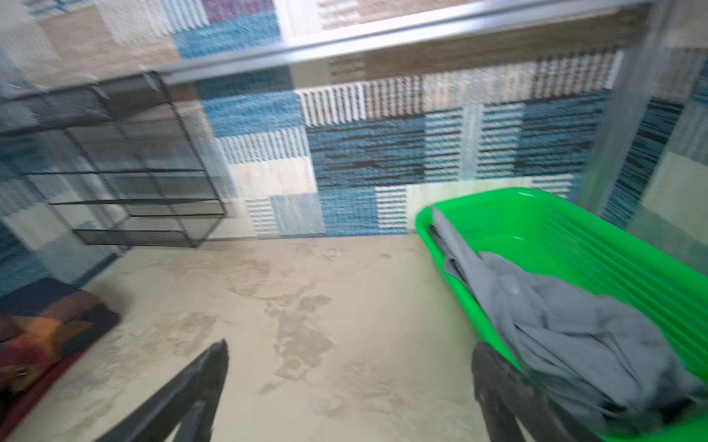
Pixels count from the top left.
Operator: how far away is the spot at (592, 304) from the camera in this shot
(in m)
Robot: 0.320 meters
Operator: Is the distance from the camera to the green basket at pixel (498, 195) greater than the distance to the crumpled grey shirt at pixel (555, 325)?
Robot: Yes
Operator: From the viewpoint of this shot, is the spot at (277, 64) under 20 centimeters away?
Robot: No
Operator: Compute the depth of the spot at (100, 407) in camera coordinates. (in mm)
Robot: 362 millimeters
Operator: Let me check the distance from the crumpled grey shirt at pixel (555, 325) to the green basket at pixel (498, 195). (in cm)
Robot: 25.7 centimeters
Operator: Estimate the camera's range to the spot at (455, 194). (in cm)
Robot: 55.5 centimeters
